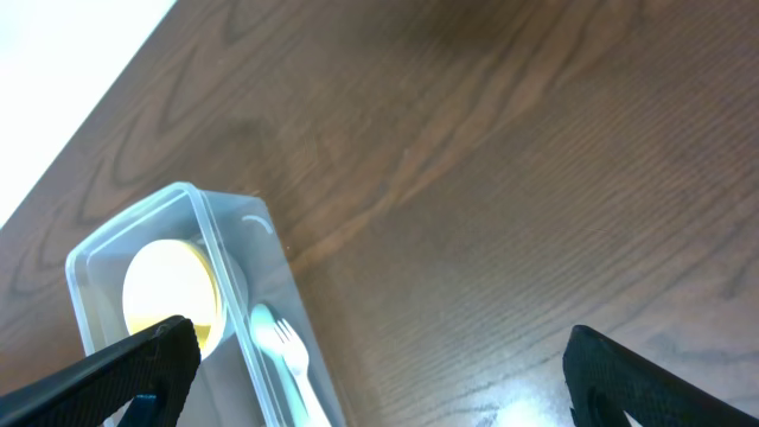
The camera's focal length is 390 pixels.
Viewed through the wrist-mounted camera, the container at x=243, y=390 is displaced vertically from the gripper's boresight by 10.6 in down.
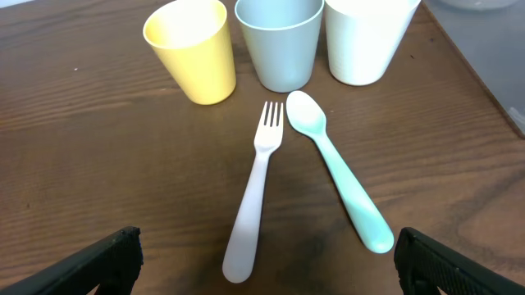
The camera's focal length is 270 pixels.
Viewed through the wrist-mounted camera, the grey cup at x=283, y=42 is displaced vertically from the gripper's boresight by 2.1 in up.
